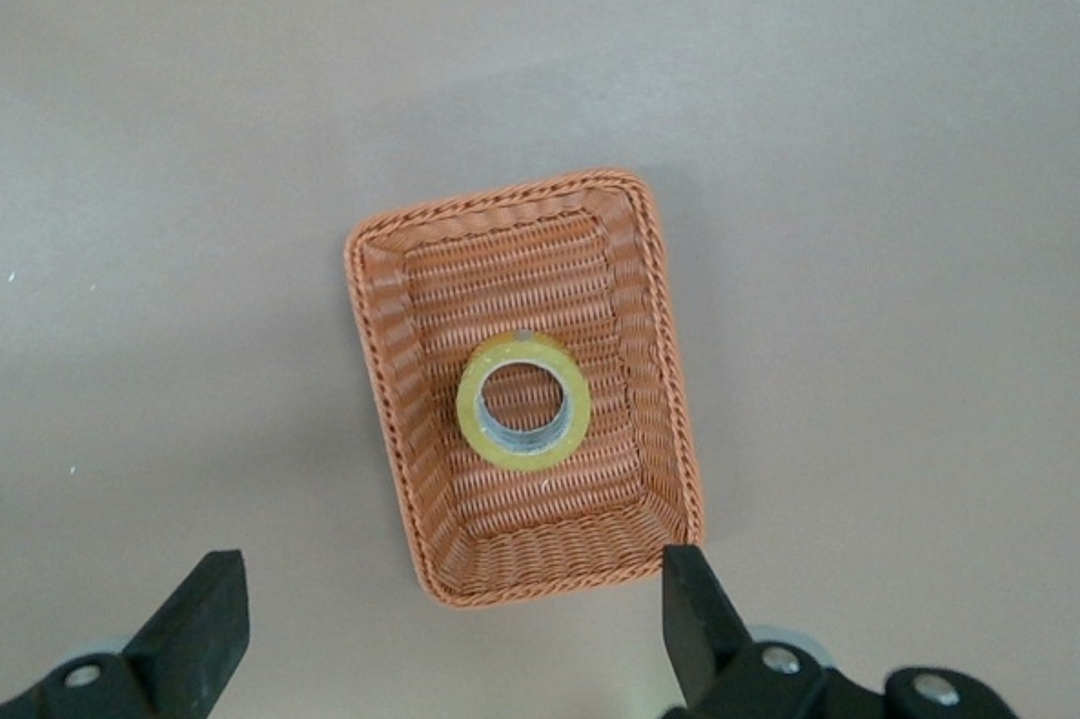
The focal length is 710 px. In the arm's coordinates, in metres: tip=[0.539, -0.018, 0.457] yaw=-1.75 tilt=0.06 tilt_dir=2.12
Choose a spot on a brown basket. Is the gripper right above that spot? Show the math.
Brown basket: at (560, 259)
Going straight down, the gripper lands at: (507, 291)
Offset right in the picture ~ 0.045 m
Offset up in the picture ~ 0.027 m
Picture right, in the arm's axes = (cos(yaw), sin(yaw)) = (cos(-1.75), sin(-1.75)) = (-0.178, -0.984)
Picture up, in the arm's axes = (-sin(yaw), cos(yaw)) = (0.984, -0.178)
Move = offset right * picture right + offset up * picture up = 0.045 * (-0.178, -0.984) + 0.027 * (0.984, -0.178) = (0.019, -0.049) m
Target = tip + move = (0.539, -0.018) + (0.019, -0.049) = (0.558, -0.067) m
Length of the move = sqrt(0.019**2 + (-0.049)**2) = 0.053 m
Lined up (within 0.02 m)? 0.053 >= 0.02, so no
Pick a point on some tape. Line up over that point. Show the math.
Tape: at (507, 446)
Going straight down, the gripper lands at: (507, 291)
Offset right in the picture ~ -0.001 m
Offset up in the picture ~ -0.126 m
Picture right, in the arm's axes = (cos(yaw), sin(yaw)) = (cos(-1.75), sin(-1.75)) = (-0.178, -0.984)
Picture up, in the arm's axes = (-sin(yaw), cos(yaw)) = (0.984, -0.178)
Move = offset right * picture right + offset up * picture up = -0.001 * (-0.178, -0.984) + (-0.126) * (0.984, -0.178) = (-0.124, 0.023) m
Target = tip + move = (0.539, -0.018) + (-0.124, 0.023) = (0.415, 0.005) m
Length of the move = sqrt((-0.124)**2 + 0.023**2) = 0.126 m
Lined up already (within 0.02 m)? 0.126 >= 0.02, so no
